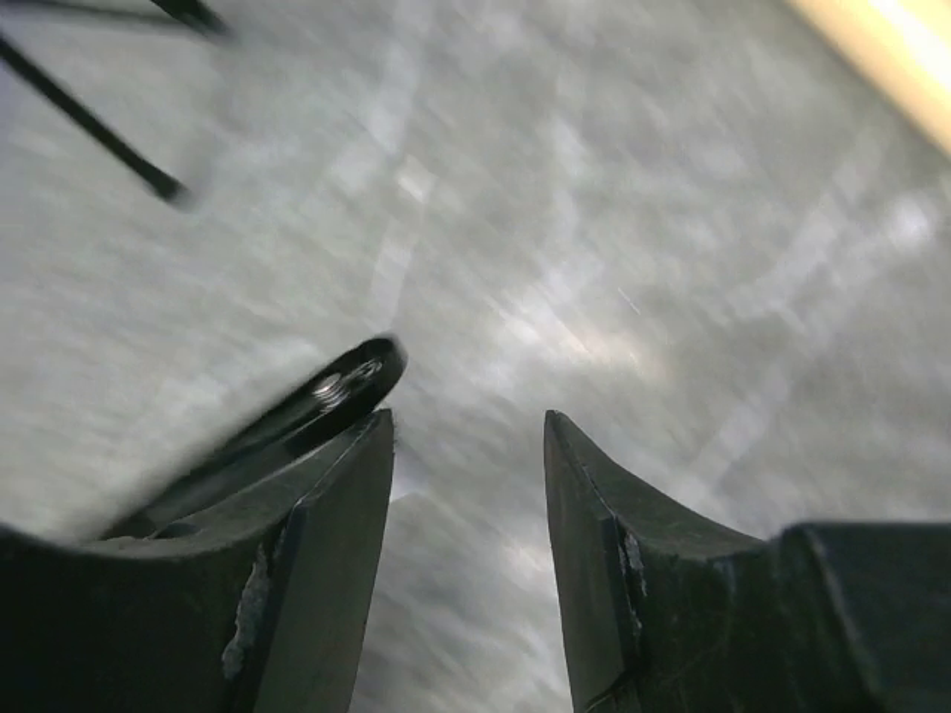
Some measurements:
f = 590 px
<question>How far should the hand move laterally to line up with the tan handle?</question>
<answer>15.2 centimeters to the right, approximately.</answer>
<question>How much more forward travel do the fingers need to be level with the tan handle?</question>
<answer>Still 13.9 centimeters.</answer>
